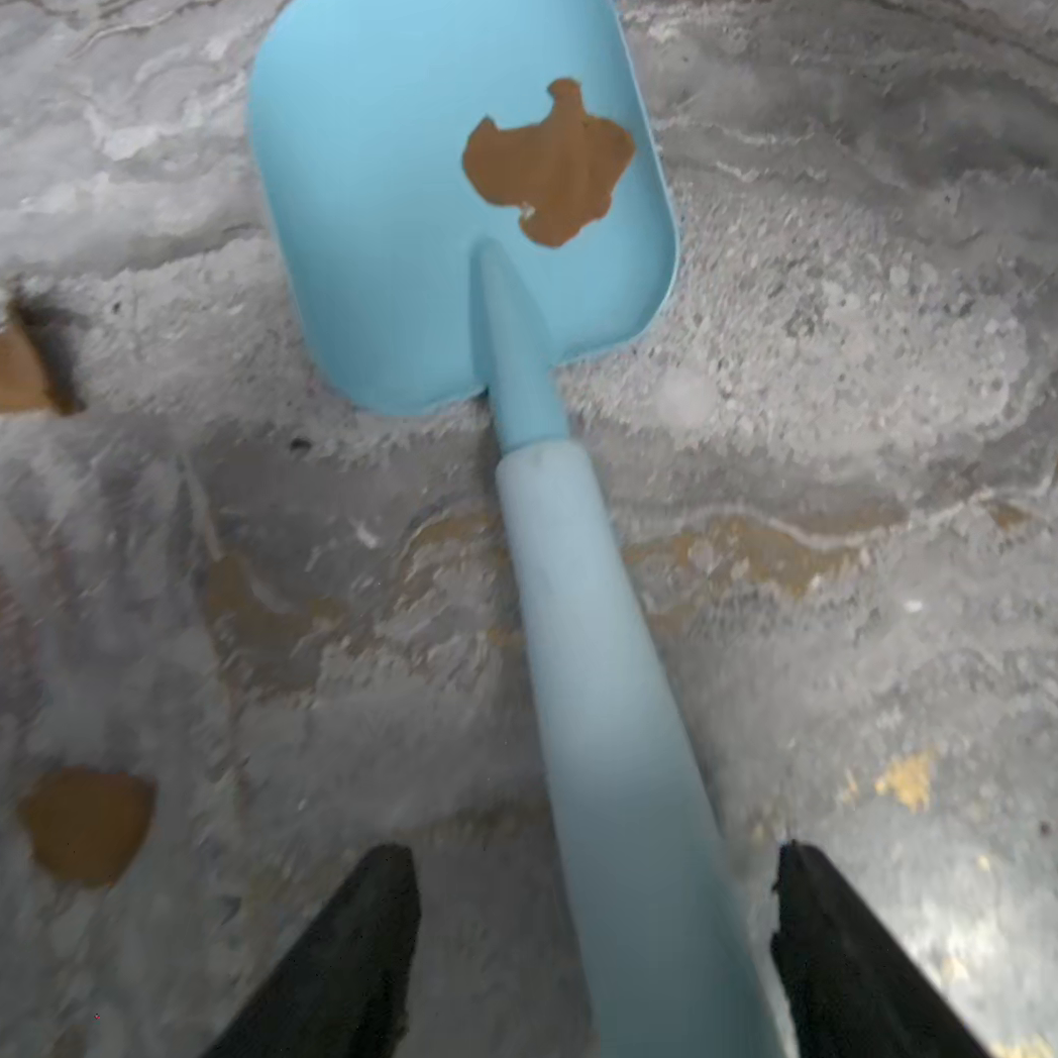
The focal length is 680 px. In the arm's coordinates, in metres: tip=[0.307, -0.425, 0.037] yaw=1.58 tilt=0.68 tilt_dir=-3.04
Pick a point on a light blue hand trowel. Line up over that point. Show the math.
Light blue hand trowel: at (425, 41)
Going straight down, the gripper lands at: (615, 843)
Offset right in the picture ≈ -0.035 m
Offset up in the picture ≈ 0.141 m
Picture right, in the arm's axes = (cos(yaw), sin(yaw)) = (cos(1.58), sin(1.58)) = (-0.009, 1.000)
Picture up, in the arm's axes = (-sin(yaw), cos(yaw)) = (-1.000, -0.009)
Move = offset right × picture right + offset up × picture up = -0.035 × (-0.009, 1.000) + 0.141 × (-1.000, -0.009) = (-0.141, -0.036) m
New position = tip + move = (0.307, -0.425) + (-0.141, -0.036) = (0.166, -0.461) m
Length of the move = √((-0.141)² + (-0.036)²) = 0.146 m
Lined up already (within 0.02 m)? 0.146 ≥ 0.02, so no
